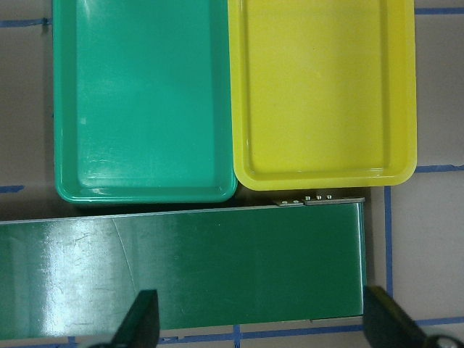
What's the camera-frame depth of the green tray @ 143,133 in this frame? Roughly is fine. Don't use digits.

Nineteen inches

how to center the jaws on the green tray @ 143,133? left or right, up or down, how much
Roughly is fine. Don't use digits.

Six inches to the left, three inches up

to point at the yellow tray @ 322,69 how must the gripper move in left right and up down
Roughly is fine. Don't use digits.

Five inches to the right, seven inches up

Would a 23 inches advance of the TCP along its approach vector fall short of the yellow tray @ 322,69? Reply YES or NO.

NO

